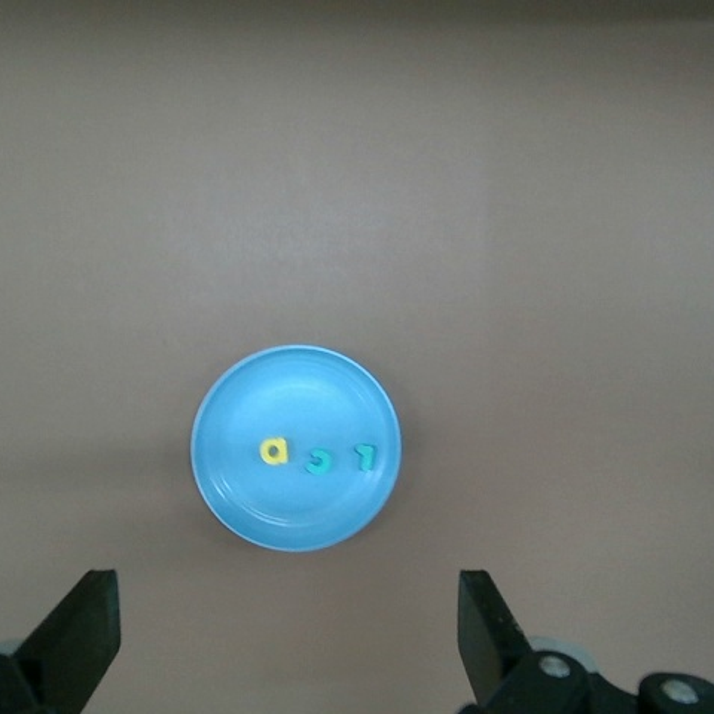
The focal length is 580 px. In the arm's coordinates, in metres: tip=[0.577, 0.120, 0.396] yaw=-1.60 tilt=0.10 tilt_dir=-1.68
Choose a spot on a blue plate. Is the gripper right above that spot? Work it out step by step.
Blue plate: at (298, 438)
Going straight down, the gripper lands at: (276, 389)
Offset right in the picture ≈ 0.019 m
Offset up in the picture ≈ -0.049 m
Picture right, in the arm's axes = (cos(yaw), sin(yaw)) = (cos(-1.60), sin(-1.60)) = (-0.029, -1.000)
Picture up, in the arm's axes = (-sin(yaw), cos(yaw)) = (1.000, -0.029)
Move = offset right × picture right + offset up × picture up = 0.019 × (-0.029, -1.000) + (-0.049) × (1.000, -0.029) = (-0.050, -0.018) m
New position = tip + move = (0.577, 0.120) + (-0.050, -0.018) = (0.527, 0.102) m
Length of the move = √((-0.050)² + (-0.018)²) = 0.053 m
Lined up (within 0.02 m)? 0.053 ≥ 0.02, so no
